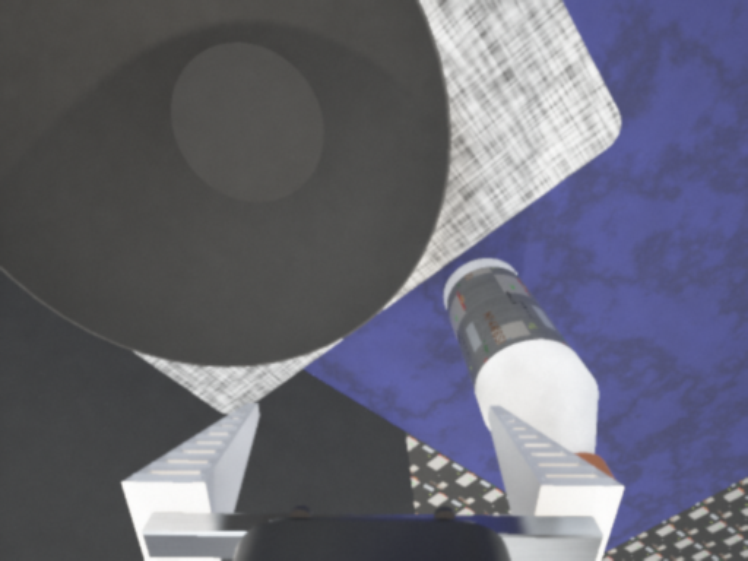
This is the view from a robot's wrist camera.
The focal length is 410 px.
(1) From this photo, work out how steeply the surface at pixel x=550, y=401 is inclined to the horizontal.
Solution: about 61°
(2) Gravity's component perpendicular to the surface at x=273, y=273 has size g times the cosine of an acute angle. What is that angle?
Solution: about 54°
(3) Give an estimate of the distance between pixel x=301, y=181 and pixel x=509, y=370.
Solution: about 19.4 centimeters
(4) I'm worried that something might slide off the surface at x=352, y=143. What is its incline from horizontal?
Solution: about 49°
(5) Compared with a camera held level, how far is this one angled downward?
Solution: about 62°
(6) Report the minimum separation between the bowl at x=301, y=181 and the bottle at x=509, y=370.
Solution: about 7.6 centimeters
